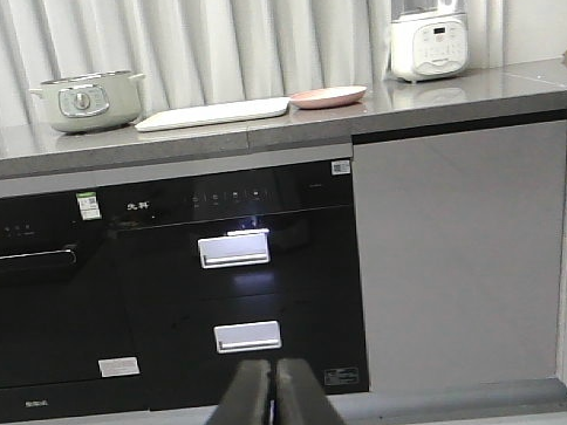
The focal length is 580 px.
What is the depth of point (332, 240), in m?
1.370
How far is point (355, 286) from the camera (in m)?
1.413
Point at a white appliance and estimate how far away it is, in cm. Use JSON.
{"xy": [429, 24], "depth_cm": 156.6}
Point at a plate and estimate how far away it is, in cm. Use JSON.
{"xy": [316, 97], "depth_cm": 150.6}
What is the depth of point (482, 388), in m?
1.526
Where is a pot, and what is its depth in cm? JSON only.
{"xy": [93, 101], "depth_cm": 146.8}
